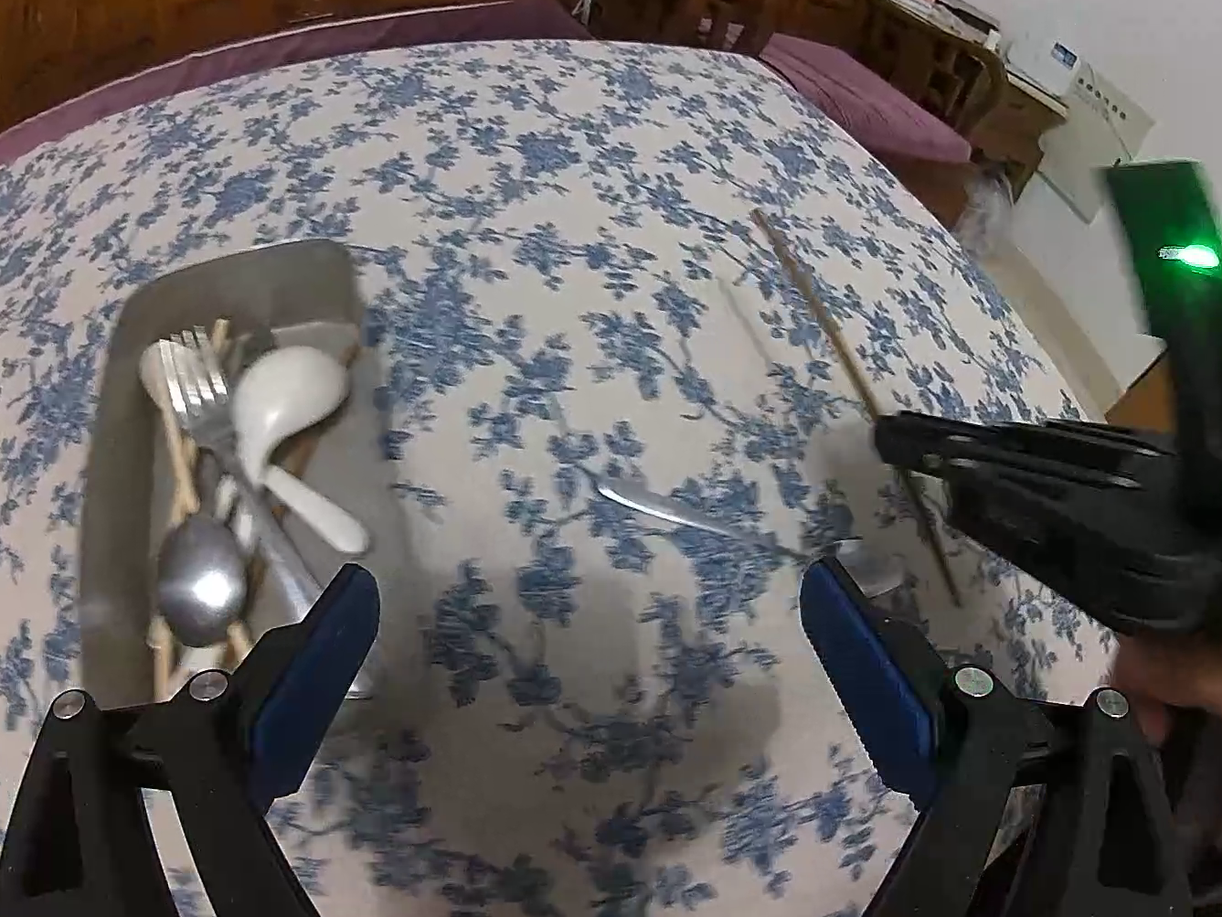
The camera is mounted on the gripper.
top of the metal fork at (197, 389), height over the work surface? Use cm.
2.6 cm
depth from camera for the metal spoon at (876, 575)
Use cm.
23.3 cm
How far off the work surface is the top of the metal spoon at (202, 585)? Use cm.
1.9 cm
